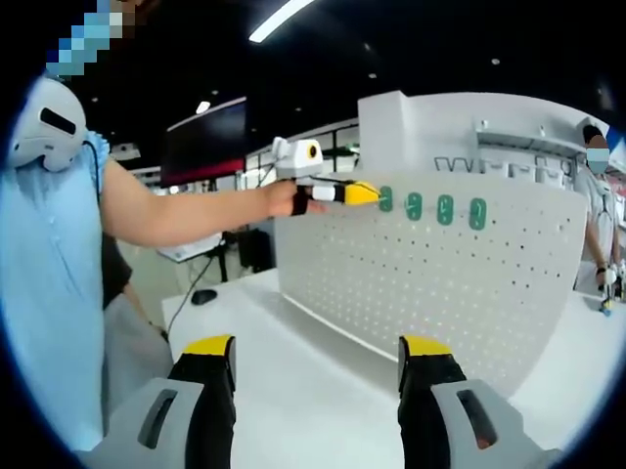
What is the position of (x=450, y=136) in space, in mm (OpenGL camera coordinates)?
(1722, 1363, -2006)

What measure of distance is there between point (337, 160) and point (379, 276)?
13.149ft

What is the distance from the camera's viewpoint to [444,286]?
27.8cm

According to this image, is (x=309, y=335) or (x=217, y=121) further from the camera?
(x=217, y=121)

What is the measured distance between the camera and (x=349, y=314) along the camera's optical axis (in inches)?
17.57

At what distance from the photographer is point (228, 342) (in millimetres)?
96

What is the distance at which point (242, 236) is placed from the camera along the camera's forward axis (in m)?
2.989

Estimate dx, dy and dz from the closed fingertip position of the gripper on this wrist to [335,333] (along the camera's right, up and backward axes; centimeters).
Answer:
(3.3, -17.0, -34.5)

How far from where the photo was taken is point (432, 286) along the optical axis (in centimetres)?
29.4

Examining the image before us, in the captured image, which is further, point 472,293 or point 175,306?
point 175,306

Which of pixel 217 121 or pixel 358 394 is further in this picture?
pixel 217 121

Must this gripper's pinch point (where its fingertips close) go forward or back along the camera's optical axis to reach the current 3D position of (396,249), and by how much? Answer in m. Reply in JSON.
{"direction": "forward", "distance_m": 0.209}

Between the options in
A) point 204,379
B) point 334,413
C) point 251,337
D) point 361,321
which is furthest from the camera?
point 251,337

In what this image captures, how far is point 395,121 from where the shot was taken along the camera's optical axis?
229.2 cm

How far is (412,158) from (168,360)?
9.736 feet

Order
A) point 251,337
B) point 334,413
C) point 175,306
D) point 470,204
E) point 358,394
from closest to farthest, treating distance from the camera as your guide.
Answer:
point 470,204 → point 334,413 → point 358,394 → point 251,337 → point 175,306

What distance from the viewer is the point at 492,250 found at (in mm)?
212

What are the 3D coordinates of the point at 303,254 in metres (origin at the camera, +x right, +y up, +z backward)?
(-0.034, -0.033, -0.535)

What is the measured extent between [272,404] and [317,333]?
22.7 centimetres

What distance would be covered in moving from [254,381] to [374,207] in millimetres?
398

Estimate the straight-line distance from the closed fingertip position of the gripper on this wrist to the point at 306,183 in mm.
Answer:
241

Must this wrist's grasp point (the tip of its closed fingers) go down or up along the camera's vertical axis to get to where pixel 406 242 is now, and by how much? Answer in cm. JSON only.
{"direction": "up", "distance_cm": 5.4}

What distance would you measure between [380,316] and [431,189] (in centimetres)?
25.8

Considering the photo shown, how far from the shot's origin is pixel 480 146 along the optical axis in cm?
157.9

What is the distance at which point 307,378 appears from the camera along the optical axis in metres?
0.335

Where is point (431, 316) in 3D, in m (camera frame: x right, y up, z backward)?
(0.197, -0.127, -0.299)

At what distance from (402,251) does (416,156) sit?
270.6 cm
